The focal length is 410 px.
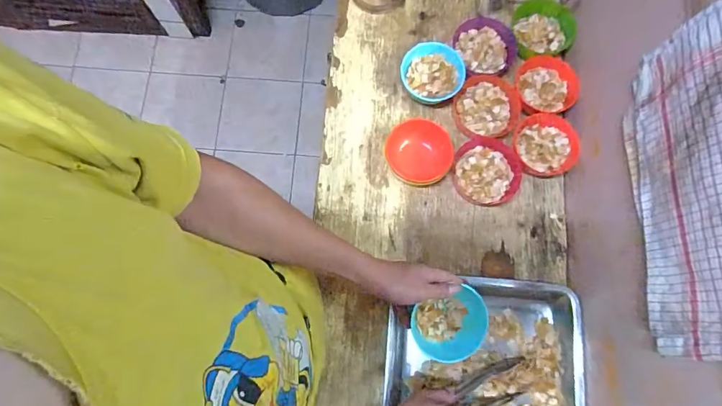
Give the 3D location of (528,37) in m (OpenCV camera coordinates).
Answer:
(0.317, -0.314, 0.784)

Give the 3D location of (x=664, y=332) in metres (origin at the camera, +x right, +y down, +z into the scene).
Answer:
(0.330, 0.141, 0.451)

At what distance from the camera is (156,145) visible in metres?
0.36

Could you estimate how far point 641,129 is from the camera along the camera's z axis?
0.53 m

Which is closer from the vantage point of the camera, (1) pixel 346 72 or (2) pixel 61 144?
(2) pixel 61 144

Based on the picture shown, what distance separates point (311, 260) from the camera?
0.50 meters

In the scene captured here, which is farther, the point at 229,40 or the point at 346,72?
the point at 229,40

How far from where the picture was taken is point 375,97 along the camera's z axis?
77.7 cm

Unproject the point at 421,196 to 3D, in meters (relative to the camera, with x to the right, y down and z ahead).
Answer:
(0.109, -0.011, 0.740)

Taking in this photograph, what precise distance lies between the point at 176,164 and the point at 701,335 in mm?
536

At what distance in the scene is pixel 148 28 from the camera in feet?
5.20

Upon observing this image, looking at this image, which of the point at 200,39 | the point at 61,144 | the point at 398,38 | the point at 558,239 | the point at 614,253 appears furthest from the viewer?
the point at 200,39

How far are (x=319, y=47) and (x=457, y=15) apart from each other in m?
0.89

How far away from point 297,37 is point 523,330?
138.3cm

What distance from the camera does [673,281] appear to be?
457mm

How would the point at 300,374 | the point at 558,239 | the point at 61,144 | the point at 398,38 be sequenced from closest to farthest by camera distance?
the point at 61,144 < the point at 300,374 < the point at 558,239 < the point at 398,38

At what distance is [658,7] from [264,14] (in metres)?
1.41

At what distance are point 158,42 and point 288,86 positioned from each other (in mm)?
545

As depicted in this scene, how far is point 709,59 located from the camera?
1.441 ft

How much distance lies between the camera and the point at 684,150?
458mm

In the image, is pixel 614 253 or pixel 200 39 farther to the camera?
pixel 200 39

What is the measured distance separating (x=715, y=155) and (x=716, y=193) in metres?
0.04

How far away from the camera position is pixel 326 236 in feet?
1.62
